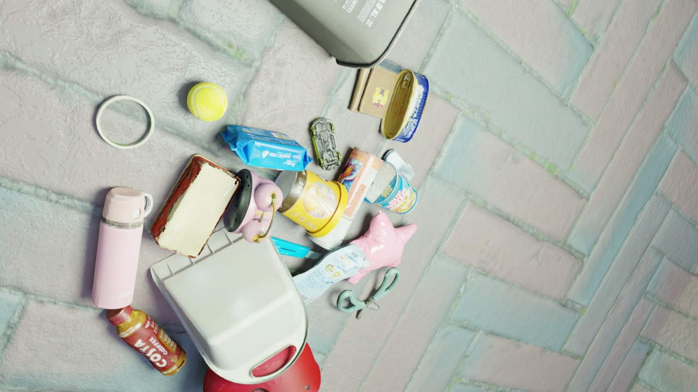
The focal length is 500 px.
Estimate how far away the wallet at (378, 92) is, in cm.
101.3
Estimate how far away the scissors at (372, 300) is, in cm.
116.1
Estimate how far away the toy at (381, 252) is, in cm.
112.7
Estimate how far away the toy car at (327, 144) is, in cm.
99.6
